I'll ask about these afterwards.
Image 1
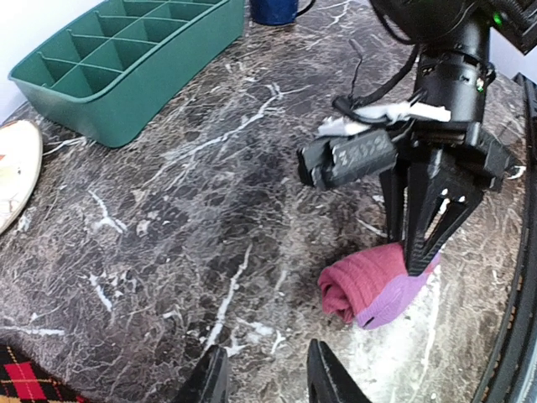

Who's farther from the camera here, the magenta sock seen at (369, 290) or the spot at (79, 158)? the spot at (79, 158)
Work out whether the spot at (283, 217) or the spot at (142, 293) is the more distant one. the spot at (283, 217)
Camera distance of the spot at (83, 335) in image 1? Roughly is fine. approximately 19 cm
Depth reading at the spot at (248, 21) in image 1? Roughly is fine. approximately 43 cm
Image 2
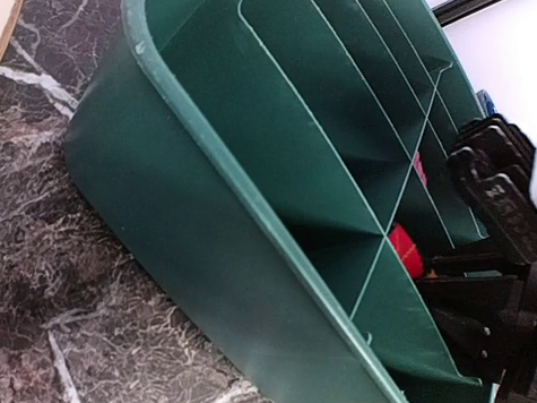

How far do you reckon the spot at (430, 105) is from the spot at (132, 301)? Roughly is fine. approximately 23 cm
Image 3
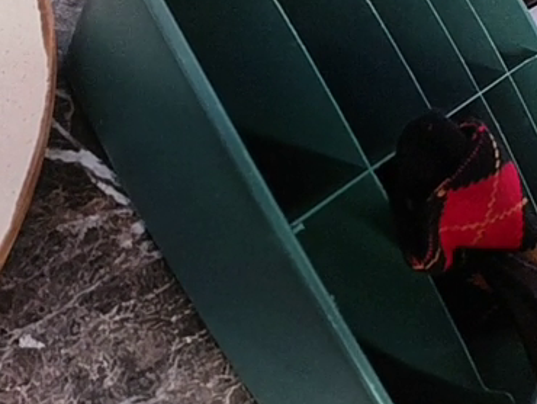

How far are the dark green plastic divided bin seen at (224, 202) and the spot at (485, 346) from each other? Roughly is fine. approximately 14 cm
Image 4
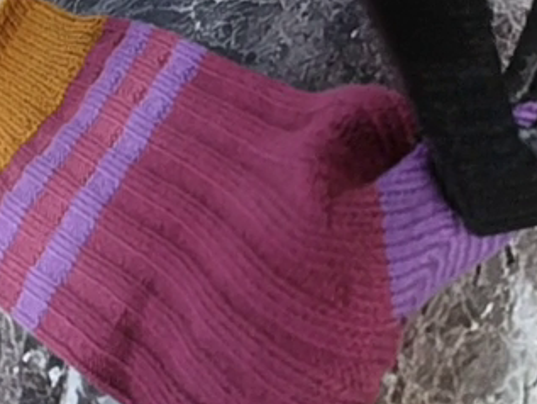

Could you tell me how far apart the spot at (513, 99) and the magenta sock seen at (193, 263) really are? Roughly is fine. approximately 7 cm
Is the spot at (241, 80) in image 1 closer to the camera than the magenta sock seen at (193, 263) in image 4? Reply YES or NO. NO
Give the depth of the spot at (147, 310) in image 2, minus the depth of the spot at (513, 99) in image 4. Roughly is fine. 7 cm
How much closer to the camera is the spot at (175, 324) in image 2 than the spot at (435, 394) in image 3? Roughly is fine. 4 cm
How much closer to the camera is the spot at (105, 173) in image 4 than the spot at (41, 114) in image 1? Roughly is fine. 17 cm
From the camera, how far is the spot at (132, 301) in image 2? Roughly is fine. approximately 14 cm
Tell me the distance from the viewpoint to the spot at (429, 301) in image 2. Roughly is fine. approximately 19 cm
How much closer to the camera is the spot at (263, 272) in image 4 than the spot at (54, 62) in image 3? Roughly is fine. 6 cm
